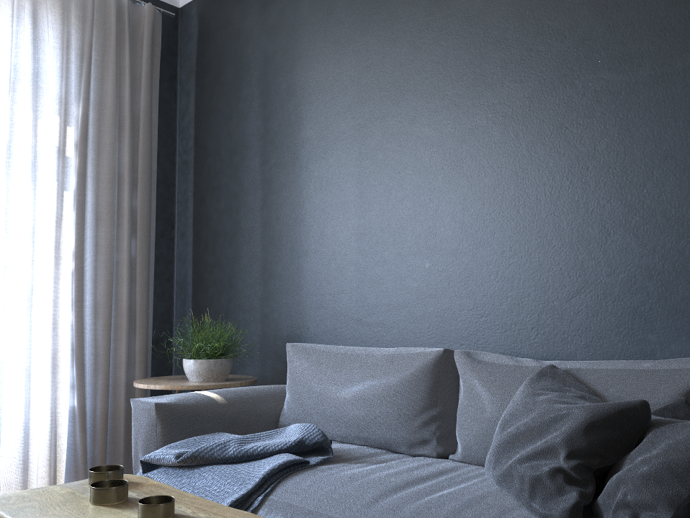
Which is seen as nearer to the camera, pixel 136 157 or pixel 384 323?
pixel 384 323

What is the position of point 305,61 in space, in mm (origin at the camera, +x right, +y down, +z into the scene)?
(-207, -1025, 3332)

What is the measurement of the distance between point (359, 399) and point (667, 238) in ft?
3.93

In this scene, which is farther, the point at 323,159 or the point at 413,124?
the point at 323,159

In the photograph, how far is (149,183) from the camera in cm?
374

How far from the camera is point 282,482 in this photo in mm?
1980

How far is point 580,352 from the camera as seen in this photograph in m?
2.22

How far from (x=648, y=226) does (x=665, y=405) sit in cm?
67

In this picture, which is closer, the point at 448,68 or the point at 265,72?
the point at 448,68

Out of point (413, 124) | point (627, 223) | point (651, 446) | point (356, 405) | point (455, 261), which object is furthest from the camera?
point (413, 124)

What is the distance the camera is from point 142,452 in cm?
245

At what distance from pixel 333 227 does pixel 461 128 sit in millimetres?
814

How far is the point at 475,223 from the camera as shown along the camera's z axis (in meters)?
2.56

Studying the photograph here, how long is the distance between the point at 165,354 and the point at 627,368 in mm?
2888

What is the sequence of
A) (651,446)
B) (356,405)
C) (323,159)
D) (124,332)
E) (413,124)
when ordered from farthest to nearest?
(124,332)
(323,159)
(413,124)
(356,405)
(651,446)

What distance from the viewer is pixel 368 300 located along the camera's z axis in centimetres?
292

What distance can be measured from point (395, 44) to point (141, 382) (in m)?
1.97

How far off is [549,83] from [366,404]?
54.0 inches

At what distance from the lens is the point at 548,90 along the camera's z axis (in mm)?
2374

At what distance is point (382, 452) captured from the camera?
2.32 m

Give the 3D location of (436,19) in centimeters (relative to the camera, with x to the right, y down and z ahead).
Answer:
(39, -103, 276)

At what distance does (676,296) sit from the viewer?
202 centimetres

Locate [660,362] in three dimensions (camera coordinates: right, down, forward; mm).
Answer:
(902, 297, 1814)
